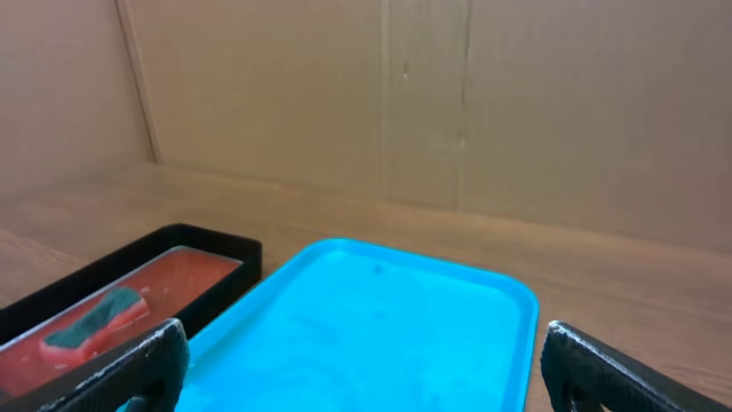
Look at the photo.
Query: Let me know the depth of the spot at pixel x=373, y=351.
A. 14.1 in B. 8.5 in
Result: A.
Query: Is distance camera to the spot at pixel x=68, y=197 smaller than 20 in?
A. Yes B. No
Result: B.
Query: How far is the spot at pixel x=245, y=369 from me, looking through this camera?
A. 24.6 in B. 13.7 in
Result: B.
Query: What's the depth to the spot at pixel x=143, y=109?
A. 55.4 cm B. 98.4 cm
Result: B.
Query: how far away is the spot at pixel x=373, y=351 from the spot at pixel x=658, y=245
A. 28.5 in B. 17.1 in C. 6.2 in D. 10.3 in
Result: B.
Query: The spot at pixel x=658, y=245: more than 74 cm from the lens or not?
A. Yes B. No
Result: B.
